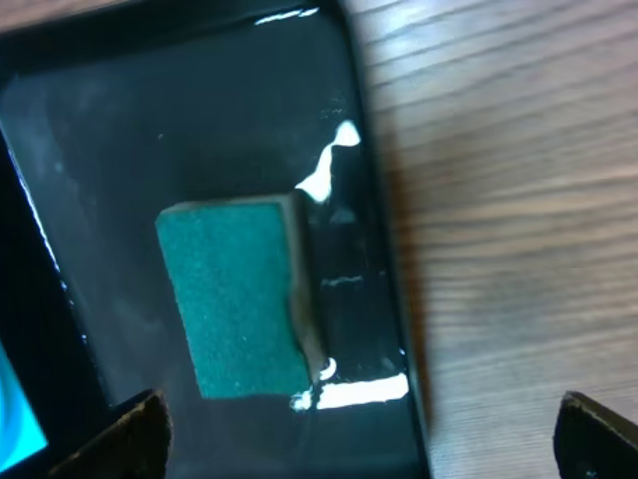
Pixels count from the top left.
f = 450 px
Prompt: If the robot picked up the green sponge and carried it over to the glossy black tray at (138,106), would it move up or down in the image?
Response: Up

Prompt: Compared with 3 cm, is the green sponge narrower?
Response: Nope

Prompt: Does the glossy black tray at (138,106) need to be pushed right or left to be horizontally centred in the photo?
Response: Right

